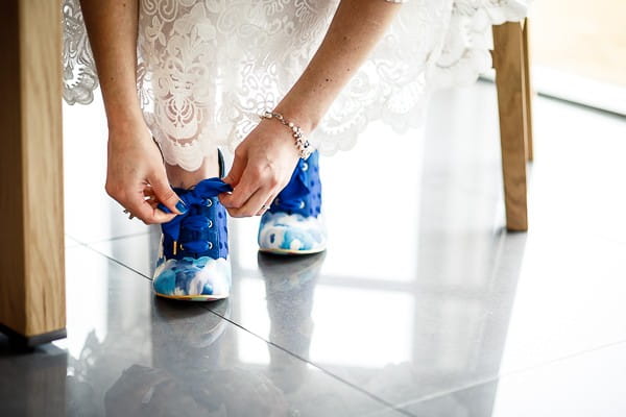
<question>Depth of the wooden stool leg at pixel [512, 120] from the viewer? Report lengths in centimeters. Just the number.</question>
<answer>206.7</answer>
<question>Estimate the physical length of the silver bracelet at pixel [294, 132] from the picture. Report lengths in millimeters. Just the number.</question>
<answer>68</answer>
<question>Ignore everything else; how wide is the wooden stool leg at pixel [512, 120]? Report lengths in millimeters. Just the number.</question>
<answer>35</answer>
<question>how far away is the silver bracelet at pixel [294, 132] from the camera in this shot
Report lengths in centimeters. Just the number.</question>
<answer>167.8</answer>
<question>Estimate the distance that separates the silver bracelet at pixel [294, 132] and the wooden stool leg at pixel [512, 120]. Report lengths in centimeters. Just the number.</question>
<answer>49.4</answer>
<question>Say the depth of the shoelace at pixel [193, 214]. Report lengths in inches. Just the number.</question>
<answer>70.1</answer>
